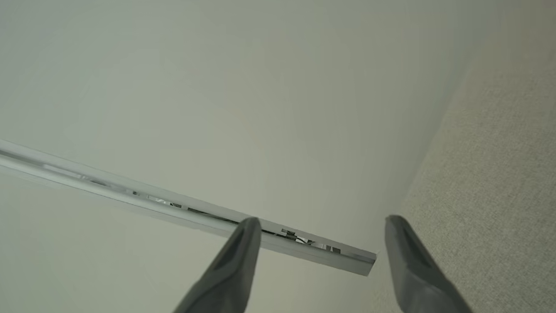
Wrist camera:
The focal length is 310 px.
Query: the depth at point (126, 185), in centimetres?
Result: 78.0
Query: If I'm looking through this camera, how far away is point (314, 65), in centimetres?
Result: 66.9
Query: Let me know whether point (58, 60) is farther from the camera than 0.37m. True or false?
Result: true
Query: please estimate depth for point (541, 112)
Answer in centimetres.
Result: 23.0
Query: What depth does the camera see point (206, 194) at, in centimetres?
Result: 77.0
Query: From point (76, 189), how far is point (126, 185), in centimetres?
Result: 11.3
